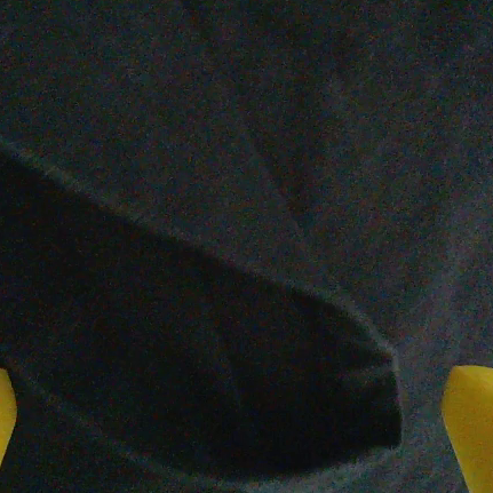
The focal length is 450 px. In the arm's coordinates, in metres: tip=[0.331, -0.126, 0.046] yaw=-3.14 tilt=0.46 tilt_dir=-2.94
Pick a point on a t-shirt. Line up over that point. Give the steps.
T-shirt: at (323, 118)
Spot straight below the gripper: (190, 338)
Offset right in the image ≈ 0.037 m
Offset up in the image ≈ 0.051 m
Image right, in the arm's axes = (cos(yaw), sin(yaw)) = (cos(-3.14), sin(-3.14)) = (-1.000, -0.002)
Image up, in the arm's axes = (-sin(yaw), cos(yaw)) = (0.002, -1.000)
Move = offset right × image right + offset up × image up = 0.037 × (-1.000, -0.002) + 0.051 × (0.002, -1.000) = (-0.037, -0.051) m
Goal = tip + move = (0.331, -0.126) + (-0.037, -0.051) = (0.294, -0.177) m
Distance to move = √((-0.037)² + (-0.051)²) = 0.063 m
Already lined up (within 0.02 m)? 0.063 ≥ 0.02, so no
